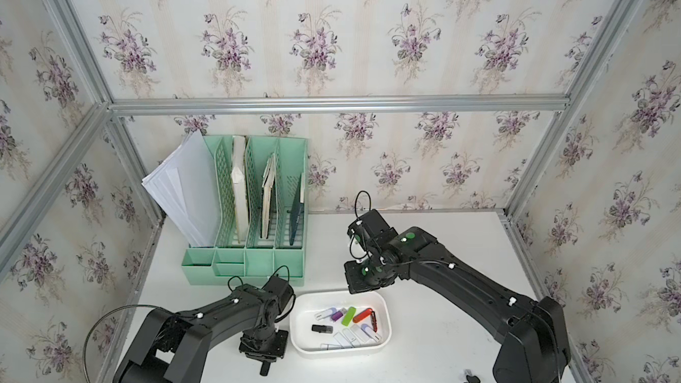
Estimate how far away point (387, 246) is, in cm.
62.6
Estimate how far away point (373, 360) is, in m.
0.909
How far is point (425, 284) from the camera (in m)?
0.598
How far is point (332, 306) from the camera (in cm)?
99.5
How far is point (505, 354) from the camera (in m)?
0.491
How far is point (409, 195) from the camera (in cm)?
124.5
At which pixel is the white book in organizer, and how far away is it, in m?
(241, 204), 1.011 m
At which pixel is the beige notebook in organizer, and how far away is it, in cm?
(267, 202), 103.4 cm
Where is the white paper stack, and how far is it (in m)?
(194, 203), 0.994 m
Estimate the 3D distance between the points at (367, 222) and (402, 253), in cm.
10.7
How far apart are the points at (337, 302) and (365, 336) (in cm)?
12.6
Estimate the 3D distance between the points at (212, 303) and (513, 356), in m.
0.446
